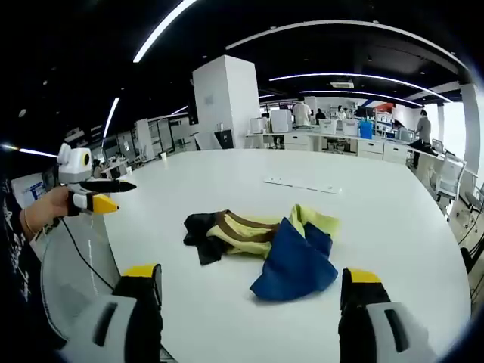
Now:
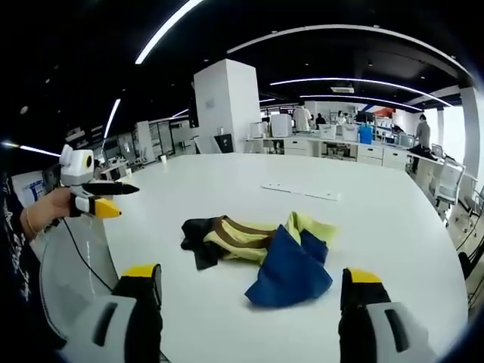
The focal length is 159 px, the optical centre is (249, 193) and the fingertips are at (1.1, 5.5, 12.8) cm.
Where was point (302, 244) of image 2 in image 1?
[306, 236]
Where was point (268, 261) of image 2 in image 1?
[273, 254]
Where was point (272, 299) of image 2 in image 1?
[278, 292]
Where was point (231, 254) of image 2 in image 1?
[235, 248]
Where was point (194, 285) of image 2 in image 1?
[197, 280]
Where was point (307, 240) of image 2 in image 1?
[311, 232]
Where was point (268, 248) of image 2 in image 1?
[272, 241]
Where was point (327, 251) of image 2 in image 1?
[332, 243]
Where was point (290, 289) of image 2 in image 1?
[295, 282]
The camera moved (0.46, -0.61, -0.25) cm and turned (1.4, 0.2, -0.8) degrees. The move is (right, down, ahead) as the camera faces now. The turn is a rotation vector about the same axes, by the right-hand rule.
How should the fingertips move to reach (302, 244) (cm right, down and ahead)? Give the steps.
Match in image 1: (306, 236)
Lens distortion: small
With the camera's turn undone = (306, 236) rotated by (-1.4, -0.2, 0.8) degrees = (305, 241)
Shift in x = 305 - 302 = 3 px, too small to triangulate
Depth ≈ 28.1 cm
Right of the camera ≈ 10.3 cm
Down from the camera ≈ 9.6 cm
Offset = (right, down, depth) - fingertips = (10.3, 9.6, 28.1) - (1.1, 5.5, 12.8) = (9.2, 4.1, 15.3) cm
Between the fingers? no
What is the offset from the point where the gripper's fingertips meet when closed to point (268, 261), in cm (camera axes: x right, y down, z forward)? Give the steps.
Match in image 1: (273, 254)
Lens distortion: small
With the camera's turn undone = (273, 254) rotated by (-1.4, -0.2, 0.8) degrees = (272, 259)
Shift in x = 272 - 268 = 4 px, too small to triangulate
Depth ≈ 24.9 cm
Right of the camera ≈ 3.3 cm
Down from the camera ≈ 11.3 cm
Offset = (right, down, depth) - fingertips = (3.3, 11.3, 24.9) - (1.1, 5.5, 12.8) = (2.2, 5.8, 12.1) cm
Between the fingers? no
